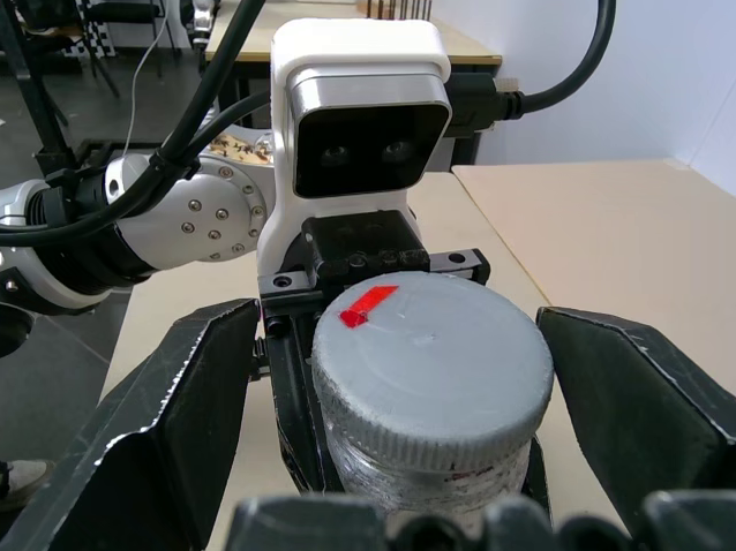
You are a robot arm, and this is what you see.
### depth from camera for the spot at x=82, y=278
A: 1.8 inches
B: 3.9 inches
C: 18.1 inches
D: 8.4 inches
D: 8.4 inches

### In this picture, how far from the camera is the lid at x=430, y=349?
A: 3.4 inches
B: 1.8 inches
A: 3.4 inches

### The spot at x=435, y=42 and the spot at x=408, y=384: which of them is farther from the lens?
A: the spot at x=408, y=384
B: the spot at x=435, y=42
B: the spot at x=435, y=42

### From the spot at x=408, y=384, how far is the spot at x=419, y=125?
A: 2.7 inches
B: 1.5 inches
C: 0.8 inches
A: 2.7 inches

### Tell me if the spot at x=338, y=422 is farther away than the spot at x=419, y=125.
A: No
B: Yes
A: No

